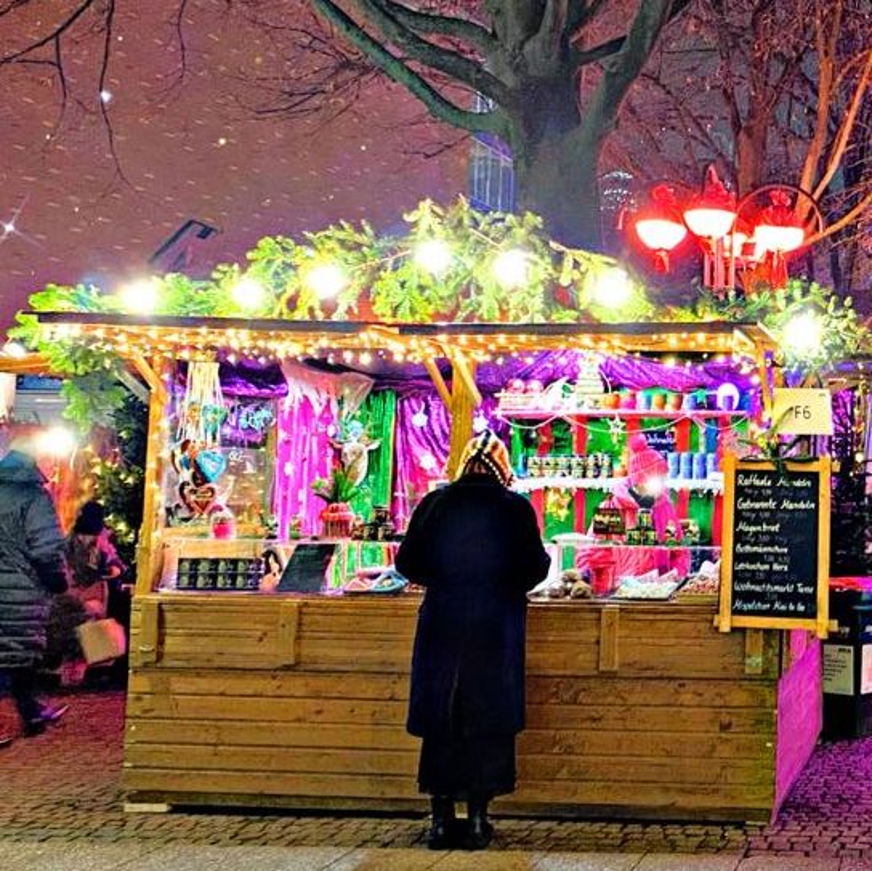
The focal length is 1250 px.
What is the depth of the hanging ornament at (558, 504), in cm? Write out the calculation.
Edge pixels: (560, 489), (560, 520)
Physical size ≈ 30.5 cm
Size in pixels = 520 − 489 = 31 px
Distance = focal length × physical size / size in pixels = 1250 × 30.5 / 31 = 1229.8 cm
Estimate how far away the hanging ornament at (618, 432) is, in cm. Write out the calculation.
Edge pixels: (616, 417), (619, 443)
Physical size ≈ 25.6 cm
Size in pixels = √((619 − 616)² + (443 − 417)²) = 26 px
Distance = focal length × physical size / size in pixels = 1250 × 25.6 / 26 = 1230.8 cm
